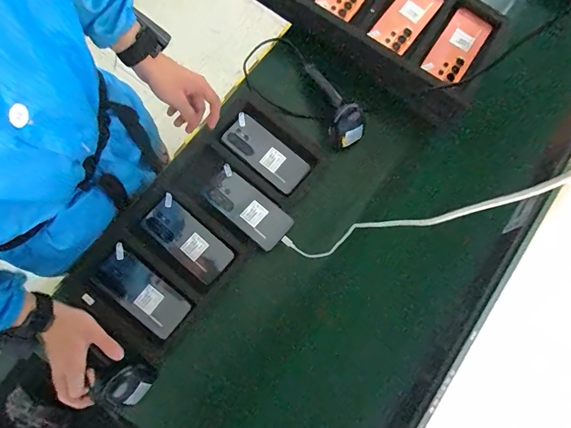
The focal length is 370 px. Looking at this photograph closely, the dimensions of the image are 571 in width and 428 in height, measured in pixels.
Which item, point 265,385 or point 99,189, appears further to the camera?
point 265,385

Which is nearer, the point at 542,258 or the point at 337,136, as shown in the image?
the point at 542,258

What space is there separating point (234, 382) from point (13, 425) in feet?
1.139

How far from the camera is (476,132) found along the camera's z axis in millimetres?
692

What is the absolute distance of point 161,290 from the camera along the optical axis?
0.630m

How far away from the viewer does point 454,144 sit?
704mm

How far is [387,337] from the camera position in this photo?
596mm

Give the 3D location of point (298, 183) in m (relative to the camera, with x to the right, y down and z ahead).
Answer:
(0.023, -0.059, 0.705)

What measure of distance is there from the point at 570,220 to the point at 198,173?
0.542m

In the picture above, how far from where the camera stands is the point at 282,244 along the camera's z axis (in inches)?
25.94

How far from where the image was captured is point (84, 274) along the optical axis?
59.7cm

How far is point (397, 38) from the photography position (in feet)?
2.406

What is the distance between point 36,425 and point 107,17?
0.606 metres

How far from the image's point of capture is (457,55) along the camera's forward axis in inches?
29.43

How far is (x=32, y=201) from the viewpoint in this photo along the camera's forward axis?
36.1 centimetres

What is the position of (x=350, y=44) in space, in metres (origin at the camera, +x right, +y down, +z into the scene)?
(0.126, -0.332, 0.734)

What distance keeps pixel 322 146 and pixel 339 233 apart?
182 mm

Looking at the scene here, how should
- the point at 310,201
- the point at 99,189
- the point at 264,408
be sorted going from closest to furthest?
the point at 99,189 → the point at 264,408 → the point at 310,201

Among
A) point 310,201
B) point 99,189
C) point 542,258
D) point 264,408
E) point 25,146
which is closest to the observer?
point 25,146

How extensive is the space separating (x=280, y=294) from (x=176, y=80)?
1.263ft

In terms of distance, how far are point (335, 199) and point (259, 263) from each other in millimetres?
185

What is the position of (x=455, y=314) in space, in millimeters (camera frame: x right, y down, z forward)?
(255, 152, 569)
